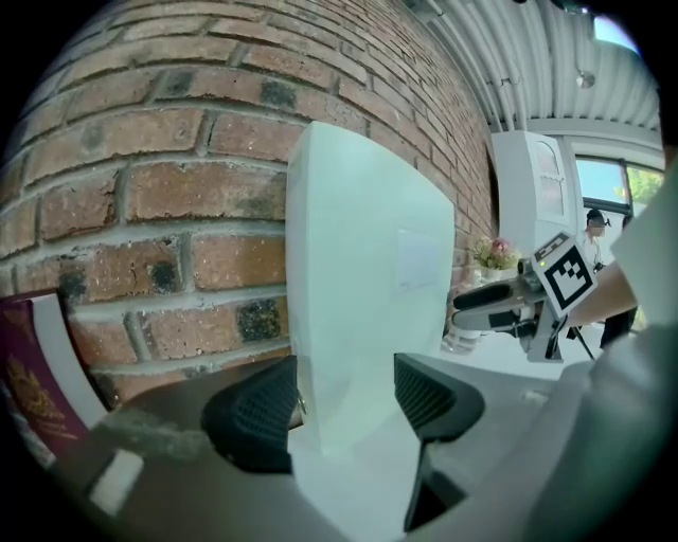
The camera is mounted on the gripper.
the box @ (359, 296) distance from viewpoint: 110 millimeters.
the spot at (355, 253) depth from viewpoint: 122 millimeters.
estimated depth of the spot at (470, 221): 487 millimeters.
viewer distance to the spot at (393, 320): 148 millimeters.
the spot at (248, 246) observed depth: 125 millimeters.
